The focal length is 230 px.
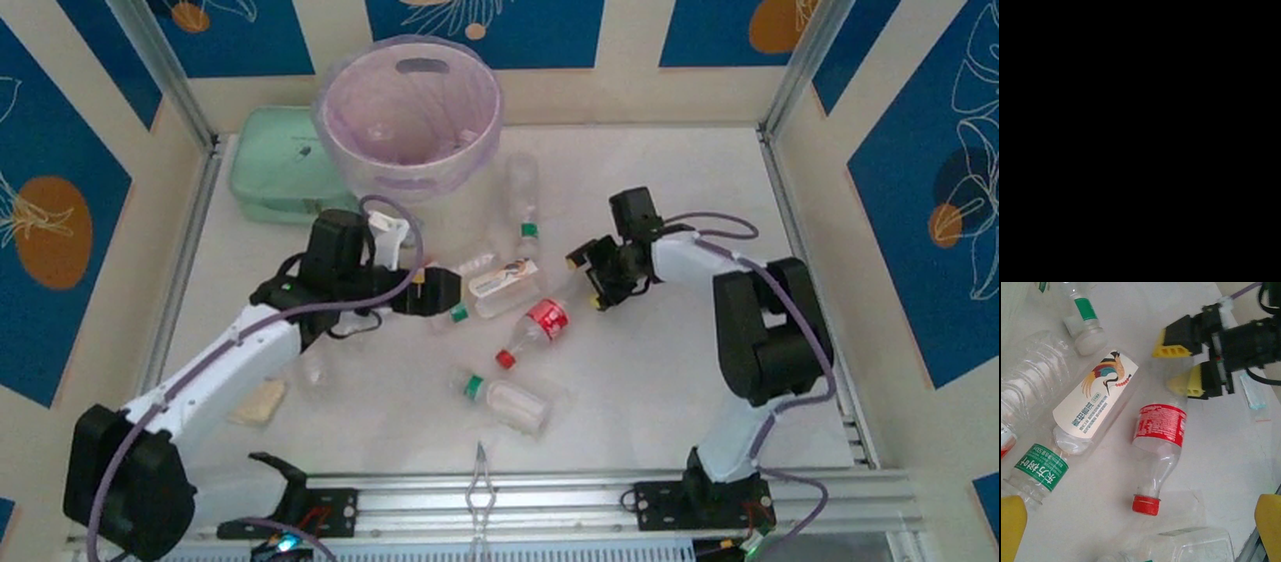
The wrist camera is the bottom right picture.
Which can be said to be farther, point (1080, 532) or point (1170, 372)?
point (1170, 372)

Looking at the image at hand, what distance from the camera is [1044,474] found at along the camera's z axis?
0.197 meters

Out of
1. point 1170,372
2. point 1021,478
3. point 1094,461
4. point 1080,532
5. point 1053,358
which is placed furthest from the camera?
point 1170,372

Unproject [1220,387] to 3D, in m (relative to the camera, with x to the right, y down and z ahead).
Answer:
(0.107, -0.046, 0.310)

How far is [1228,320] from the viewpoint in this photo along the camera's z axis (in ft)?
1.944

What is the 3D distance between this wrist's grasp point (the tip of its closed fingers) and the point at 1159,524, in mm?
229

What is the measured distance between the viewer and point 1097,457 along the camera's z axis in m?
0.278

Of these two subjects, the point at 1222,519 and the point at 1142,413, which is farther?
the point at 1222,519

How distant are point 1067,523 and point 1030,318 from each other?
0.247m

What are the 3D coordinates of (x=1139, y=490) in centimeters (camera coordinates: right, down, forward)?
(-0.1, 8.1, 27.3)

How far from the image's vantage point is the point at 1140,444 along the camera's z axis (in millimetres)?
279

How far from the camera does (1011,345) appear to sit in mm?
211

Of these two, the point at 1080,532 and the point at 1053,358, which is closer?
the point at 1053,358

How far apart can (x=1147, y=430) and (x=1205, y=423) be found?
180mm

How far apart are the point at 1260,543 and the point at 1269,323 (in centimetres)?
35.4

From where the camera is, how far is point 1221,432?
0.433 m

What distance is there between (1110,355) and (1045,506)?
0.177m

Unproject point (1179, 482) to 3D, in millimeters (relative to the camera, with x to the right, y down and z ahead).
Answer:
(57, 89, 340)

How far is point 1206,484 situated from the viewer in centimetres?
37.1

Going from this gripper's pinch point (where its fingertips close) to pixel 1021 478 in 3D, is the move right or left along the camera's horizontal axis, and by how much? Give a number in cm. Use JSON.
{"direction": "left", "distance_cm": 10.0}

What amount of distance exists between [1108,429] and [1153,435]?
66 mm

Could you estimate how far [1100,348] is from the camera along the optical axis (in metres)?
0.305

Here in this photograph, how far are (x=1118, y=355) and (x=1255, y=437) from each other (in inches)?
14.77

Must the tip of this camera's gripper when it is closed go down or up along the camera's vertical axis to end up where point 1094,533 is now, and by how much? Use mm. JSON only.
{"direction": "down", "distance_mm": 88}

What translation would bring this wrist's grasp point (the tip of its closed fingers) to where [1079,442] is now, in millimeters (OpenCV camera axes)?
(-58, -15, 122)

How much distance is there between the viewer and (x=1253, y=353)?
0.892ft

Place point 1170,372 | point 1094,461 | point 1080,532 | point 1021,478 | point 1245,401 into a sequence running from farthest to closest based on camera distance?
1. point 1245,401
2. point 1170,372
3. point 1094,461
4. point 1080,532
5. point 1021,478
